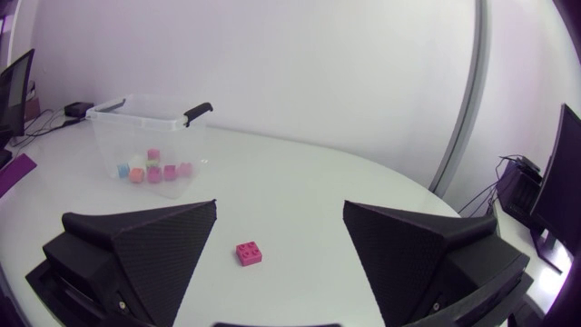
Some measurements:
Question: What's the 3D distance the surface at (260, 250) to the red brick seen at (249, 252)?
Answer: Best guess: 39 mm.

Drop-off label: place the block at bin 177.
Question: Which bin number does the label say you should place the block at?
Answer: The label says to place it at bin 177.

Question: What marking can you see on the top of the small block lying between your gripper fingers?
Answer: A cross-shaped pattern

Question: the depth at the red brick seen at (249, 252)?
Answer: Roughly 287 mm from the viewpoint.

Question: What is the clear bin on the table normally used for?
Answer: It is normally used for storing and carrying things.

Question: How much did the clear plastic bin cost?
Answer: Can't tell from the photo

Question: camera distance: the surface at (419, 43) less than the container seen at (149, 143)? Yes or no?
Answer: no

